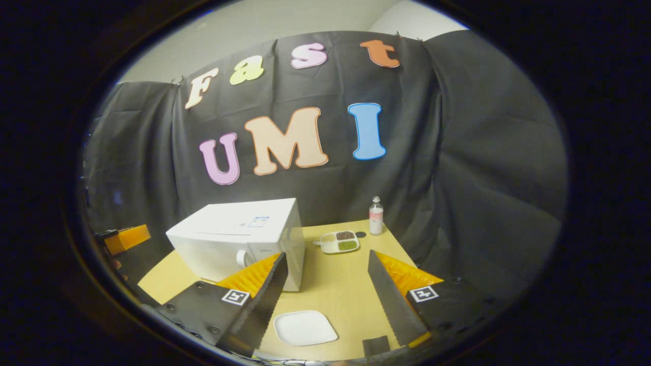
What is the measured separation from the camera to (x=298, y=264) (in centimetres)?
46.3

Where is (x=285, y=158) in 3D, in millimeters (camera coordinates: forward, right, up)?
(739, -187, 152)

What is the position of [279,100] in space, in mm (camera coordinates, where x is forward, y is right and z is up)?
(664, -220, 475)

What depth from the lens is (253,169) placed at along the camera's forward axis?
0.759 metres

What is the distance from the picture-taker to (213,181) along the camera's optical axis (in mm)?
771

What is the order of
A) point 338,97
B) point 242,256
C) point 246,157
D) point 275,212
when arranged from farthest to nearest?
point 246,157 → point 338,97 → point 275,212 → point 242,256

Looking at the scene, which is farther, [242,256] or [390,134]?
[390,134]

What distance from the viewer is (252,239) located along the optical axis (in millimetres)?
330

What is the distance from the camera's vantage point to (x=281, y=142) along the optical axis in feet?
2.345

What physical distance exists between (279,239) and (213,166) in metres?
0.709

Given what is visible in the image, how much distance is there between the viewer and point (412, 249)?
2.866 ft

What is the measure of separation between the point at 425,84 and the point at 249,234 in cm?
107.8

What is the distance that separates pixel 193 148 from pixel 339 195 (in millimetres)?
919

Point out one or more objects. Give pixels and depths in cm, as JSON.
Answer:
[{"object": "food tray", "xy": [340, 242], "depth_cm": 65.6}]

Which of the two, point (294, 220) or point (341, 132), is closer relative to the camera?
point (294, 220)

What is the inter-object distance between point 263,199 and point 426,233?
97.3 cm

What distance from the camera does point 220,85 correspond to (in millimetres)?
612

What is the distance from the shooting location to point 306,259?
0.578m
